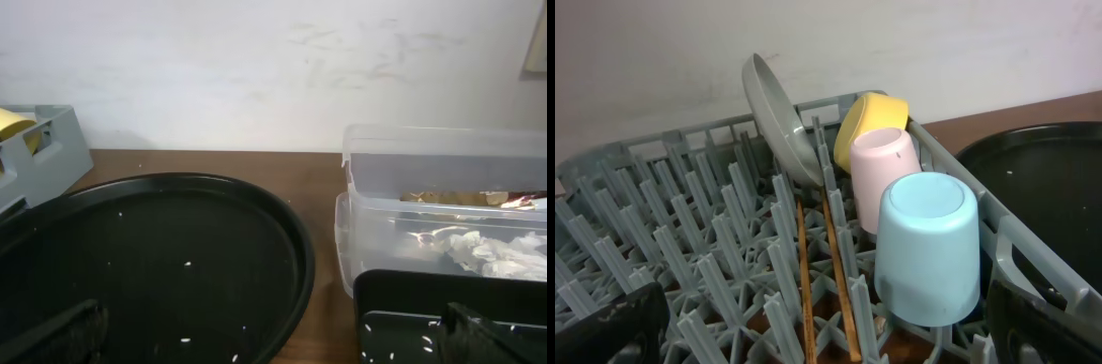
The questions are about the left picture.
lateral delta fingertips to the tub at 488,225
right by 164 millimeters
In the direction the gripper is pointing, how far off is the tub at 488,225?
157 millimeters
